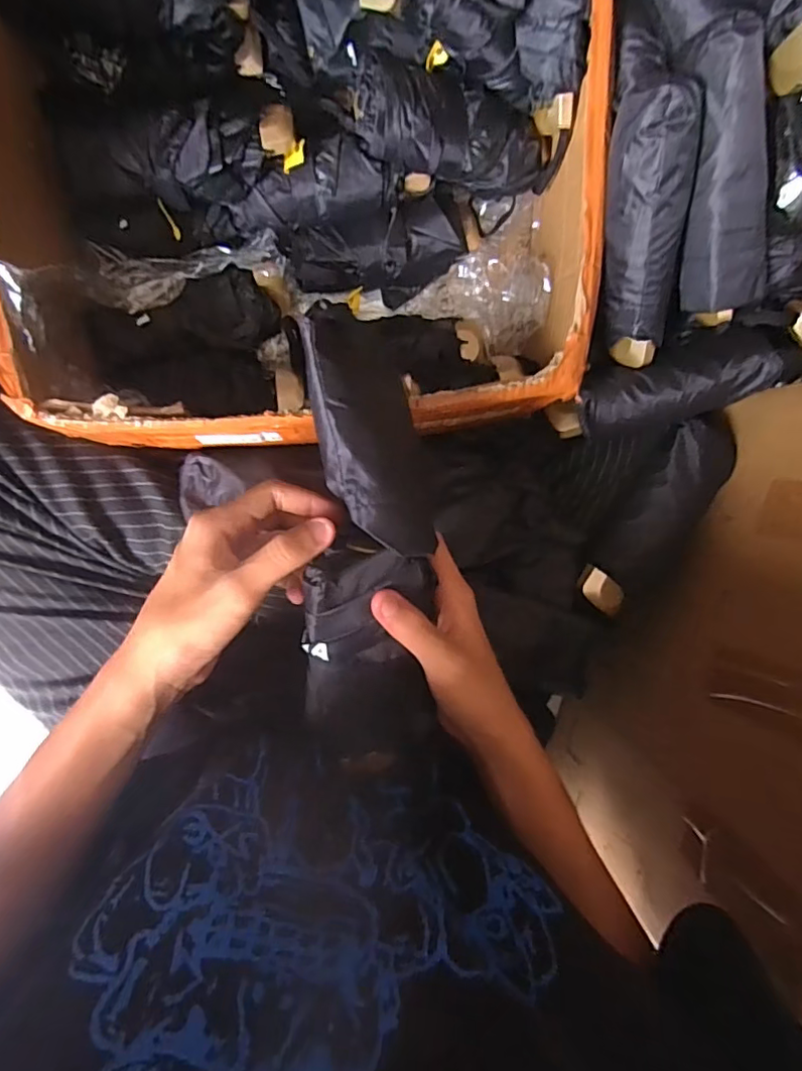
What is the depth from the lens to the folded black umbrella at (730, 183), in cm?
36.5
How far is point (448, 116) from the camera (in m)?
0.42
